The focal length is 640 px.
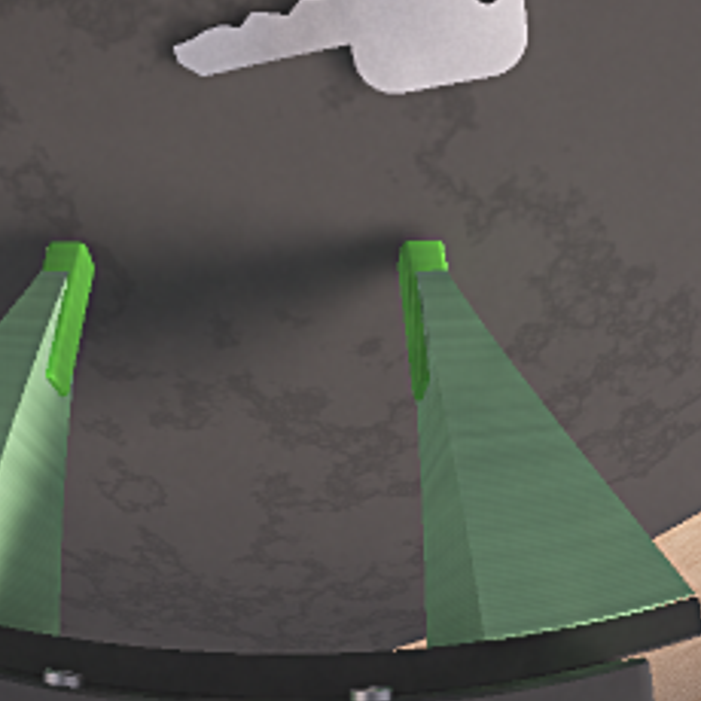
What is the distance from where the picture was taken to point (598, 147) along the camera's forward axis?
0.098 m

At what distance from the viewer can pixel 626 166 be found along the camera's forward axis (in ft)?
0.329

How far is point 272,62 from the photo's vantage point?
0.086 meters

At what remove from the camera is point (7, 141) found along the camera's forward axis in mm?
92

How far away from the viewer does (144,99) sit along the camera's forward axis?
8.8 centimetres

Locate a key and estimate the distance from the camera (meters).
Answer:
(397, 4), 0.078 meters

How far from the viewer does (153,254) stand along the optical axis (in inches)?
4.26
